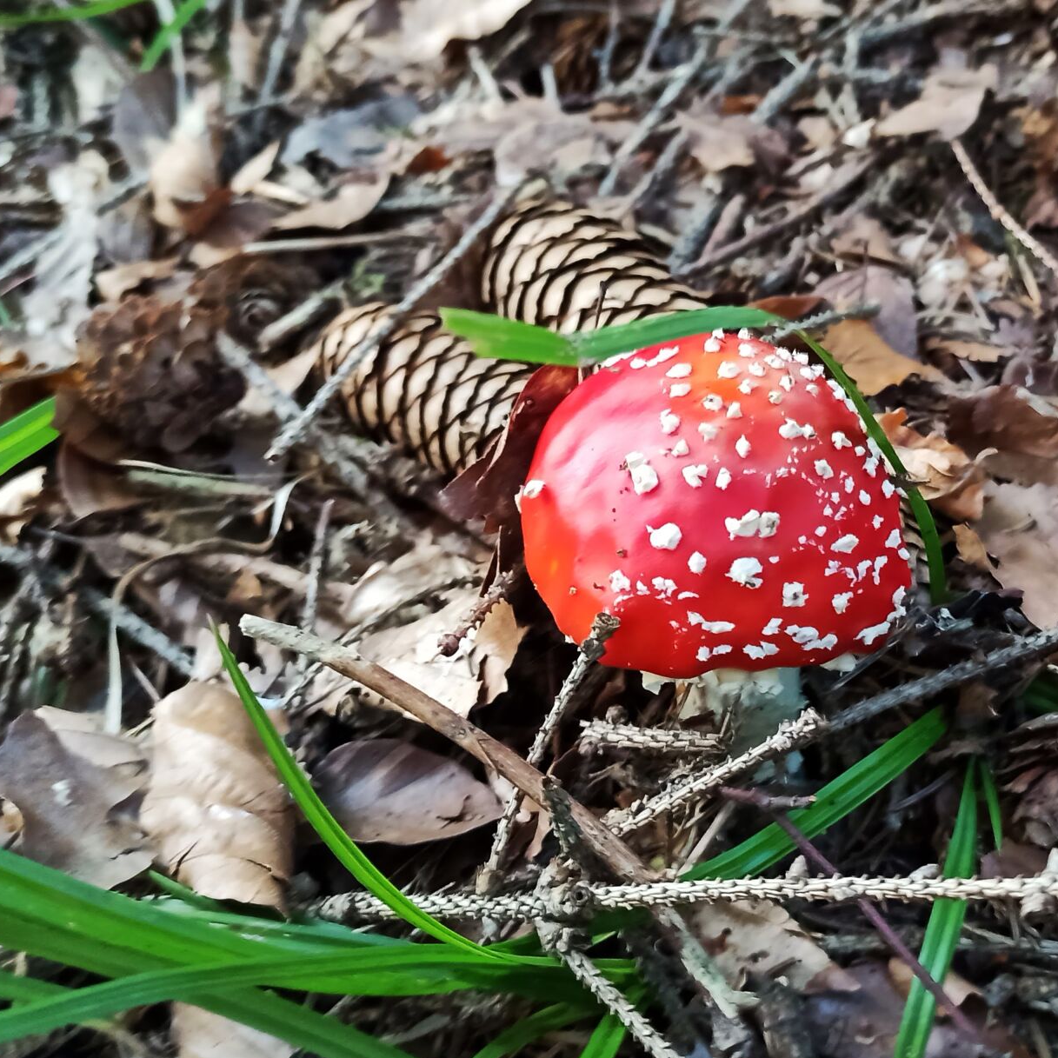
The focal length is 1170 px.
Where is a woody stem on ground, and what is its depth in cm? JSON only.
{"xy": [865, 908], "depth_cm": 19.4}
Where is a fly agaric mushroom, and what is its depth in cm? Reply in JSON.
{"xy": [716, 511], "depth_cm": 20.2}
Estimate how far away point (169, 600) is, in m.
0.28
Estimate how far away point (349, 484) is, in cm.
28.4
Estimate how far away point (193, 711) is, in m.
0.24
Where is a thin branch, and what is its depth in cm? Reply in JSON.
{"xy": [758, 887], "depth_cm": 18.1}
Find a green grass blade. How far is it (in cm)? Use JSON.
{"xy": [332, 824], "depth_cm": 19.3}
